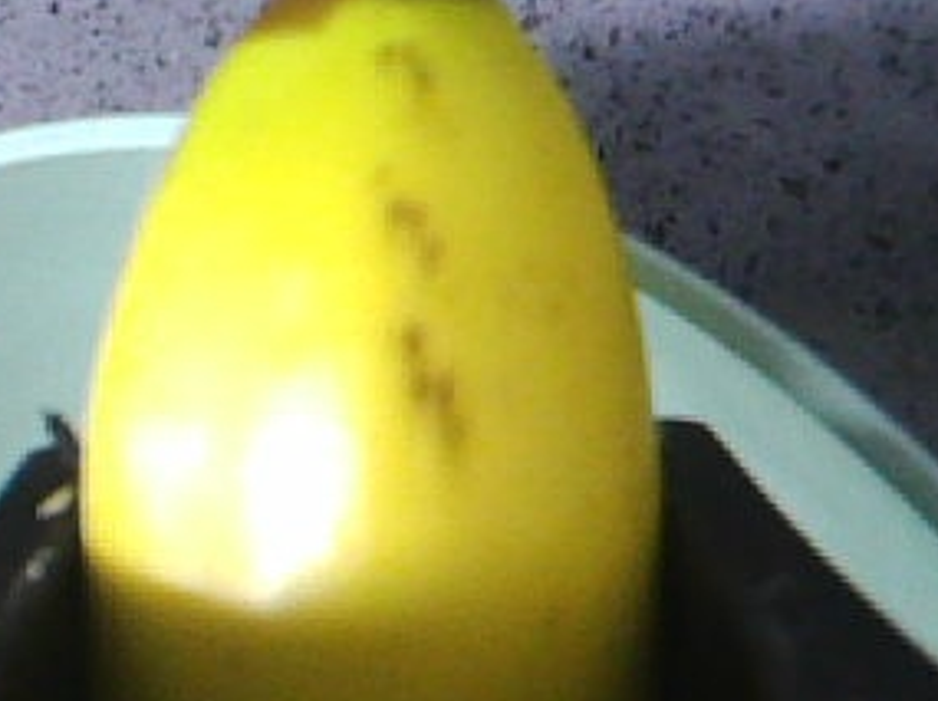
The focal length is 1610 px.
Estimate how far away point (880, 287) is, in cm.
21.6
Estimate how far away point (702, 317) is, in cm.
13.0
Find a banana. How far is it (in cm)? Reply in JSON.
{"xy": [370, 449], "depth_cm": 8.9}
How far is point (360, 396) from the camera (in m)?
0.09
